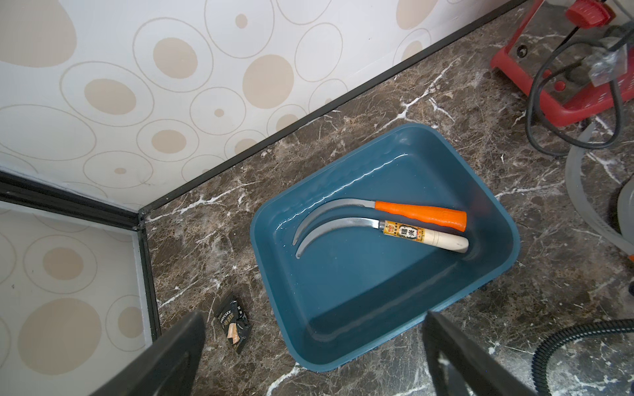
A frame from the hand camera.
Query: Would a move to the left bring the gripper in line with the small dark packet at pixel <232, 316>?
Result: Yes
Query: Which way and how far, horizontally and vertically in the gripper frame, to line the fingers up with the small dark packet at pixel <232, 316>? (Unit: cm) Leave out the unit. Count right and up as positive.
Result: -14.0, -25.3
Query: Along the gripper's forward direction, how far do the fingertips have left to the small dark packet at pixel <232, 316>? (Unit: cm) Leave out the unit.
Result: 18.9
